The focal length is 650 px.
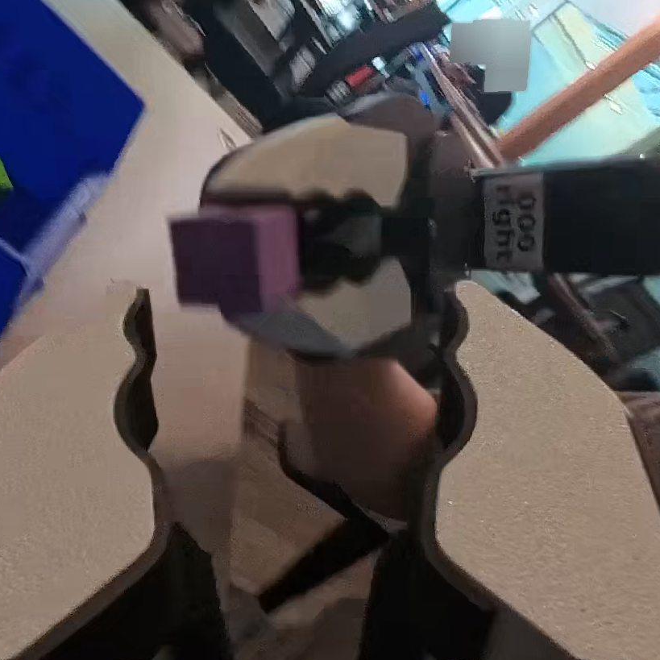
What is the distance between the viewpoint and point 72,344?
103 millimetres

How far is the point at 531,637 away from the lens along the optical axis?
0.064 m

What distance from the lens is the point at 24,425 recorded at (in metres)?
0.087

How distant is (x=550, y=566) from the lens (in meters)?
0.071

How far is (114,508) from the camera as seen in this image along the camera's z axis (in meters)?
0.076

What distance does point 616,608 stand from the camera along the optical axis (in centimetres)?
6.7

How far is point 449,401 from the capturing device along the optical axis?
101mm

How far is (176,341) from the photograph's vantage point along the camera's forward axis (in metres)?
0.478

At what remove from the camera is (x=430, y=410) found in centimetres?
48.0
